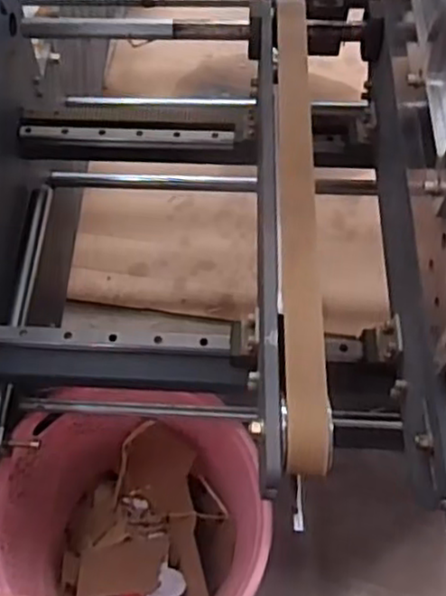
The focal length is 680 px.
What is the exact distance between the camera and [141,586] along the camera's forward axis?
1.188 m

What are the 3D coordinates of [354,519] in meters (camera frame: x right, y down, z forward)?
(0.243, 0.411, 1.339)

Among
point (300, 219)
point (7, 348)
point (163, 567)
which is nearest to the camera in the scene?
point (300, 219)

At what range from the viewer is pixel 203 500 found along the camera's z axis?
124.4cm

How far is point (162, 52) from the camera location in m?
1.867

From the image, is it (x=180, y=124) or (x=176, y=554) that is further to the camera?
(x=176, y=554)

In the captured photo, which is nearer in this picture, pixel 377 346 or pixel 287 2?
pixel 377 346

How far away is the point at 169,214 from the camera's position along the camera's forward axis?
1.625 m

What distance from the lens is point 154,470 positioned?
1.243 m

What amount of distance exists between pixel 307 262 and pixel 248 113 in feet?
1.155

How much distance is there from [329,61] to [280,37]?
87.3cm

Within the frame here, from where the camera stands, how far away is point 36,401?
1.014 m

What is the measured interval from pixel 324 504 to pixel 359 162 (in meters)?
0.688

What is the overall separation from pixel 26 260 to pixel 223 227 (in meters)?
0.643

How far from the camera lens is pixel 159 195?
5.449 ft

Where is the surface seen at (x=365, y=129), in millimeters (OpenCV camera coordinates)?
(207, -248, 1006)

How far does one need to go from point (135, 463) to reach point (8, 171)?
56.3 centimetres

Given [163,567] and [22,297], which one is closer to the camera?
[22,297]

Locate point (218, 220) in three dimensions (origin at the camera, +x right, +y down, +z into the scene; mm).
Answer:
(-14, -187, 1629)

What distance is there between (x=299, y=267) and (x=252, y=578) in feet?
1.427

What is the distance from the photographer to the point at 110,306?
61.91 inches

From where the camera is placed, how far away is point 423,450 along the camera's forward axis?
2.352ft

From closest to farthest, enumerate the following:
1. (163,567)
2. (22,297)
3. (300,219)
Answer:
(300,219)
(22,297)
(163,567)
